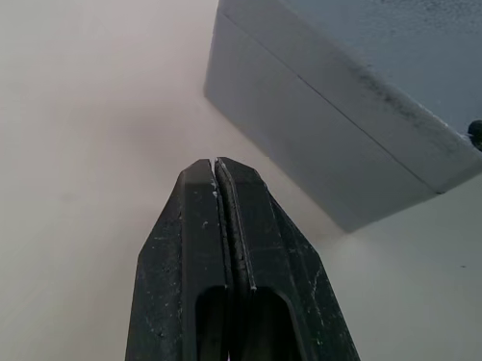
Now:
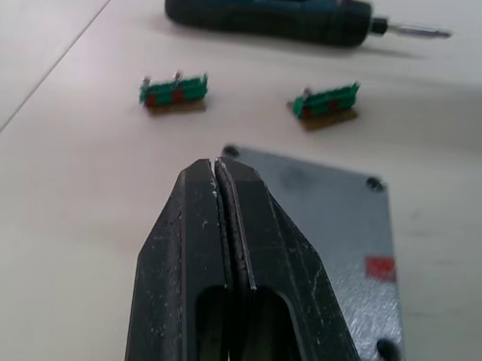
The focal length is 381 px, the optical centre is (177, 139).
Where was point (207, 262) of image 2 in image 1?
on the gripper
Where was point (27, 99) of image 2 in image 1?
out of view
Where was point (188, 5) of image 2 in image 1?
out of view
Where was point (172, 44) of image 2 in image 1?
out of view
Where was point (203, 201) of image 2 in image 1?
on the gripper
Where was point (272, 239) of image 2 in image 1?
on the gripper
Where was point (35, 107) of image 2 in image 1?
out of view
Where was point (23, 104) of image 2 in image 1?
out of view
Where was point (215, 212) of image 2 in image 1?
on the gripper
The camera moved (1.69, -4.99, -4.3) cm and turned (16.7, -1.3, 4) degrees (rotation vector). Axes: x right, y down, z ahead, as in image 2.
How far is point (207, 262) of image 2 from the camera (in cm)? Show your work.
In image 1: it moves with the camera, so can't triangulate
Depth by eye ≈ 6.0 cm
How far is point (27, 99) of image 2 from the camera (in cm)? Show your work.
In image 1: out of view, so can't triangulate
Depth by eye ≈ 29.5 cm
